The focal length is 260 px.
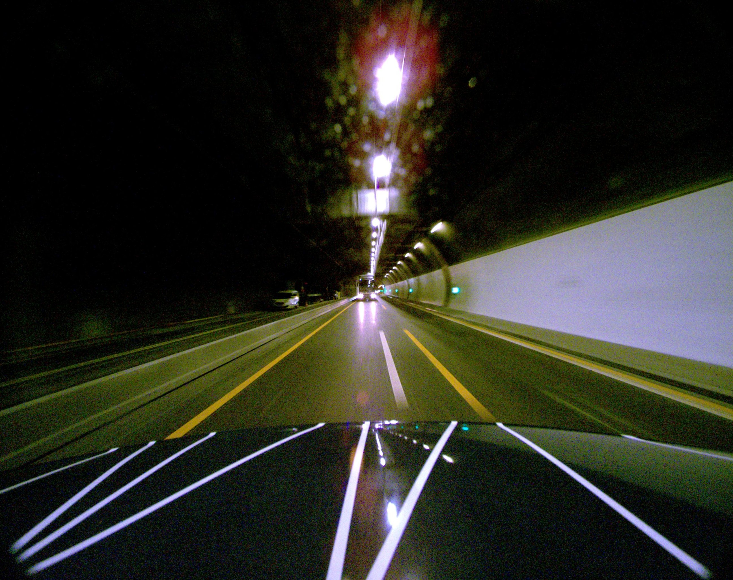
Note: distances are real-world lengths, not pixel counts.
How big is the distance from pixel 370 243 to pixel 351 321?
20.3m

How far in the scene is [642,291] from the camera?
18.5 ft

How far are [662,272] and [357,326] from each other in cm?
985

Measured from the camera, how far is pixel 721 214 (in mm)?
4282

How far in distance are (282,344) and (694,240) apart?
9.85 metres

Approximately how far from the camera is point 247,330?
1177 cm

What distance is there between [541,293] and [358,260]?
159 ft

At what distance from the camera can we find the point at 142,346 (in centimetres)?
887

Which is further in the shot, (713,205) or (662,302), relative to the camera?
(662,302)

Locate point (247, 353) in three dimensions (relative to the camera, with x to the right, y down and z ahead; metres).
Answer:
(-3.15, 1.59, 6.75)

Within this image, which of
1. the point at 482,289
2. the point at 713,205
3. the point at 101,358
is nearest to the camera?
the point at 713,205

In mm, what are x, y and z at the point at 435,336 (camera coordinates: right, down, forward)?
(2375, 1517, 9036)

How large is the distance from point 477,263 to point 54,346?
1751 cm

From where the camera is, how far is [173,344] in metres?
8.90

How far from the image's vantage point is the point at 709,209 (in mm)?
4387

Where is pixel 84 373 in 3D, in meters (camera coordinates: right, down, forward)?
(-6.41, 1.81, 5.81)

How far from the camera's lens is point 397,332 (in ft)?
33.3

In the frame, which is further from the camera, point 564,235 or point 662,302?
point 564,235

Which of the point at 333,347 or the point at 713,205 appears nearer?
the point at 713,205

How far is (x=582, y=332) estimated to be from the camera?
7036 mm

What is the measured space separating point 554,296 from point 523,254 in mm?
2087

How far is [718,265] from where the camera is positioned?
4418mm

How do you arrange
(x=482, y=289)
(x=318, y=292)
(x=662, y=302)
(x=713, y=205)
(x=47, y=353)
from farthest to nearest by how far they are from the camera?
(x=318, y=292) > (x=482, y=289) > (x=47, y=353) > (x=662, y=302) > (x=713, y=205)
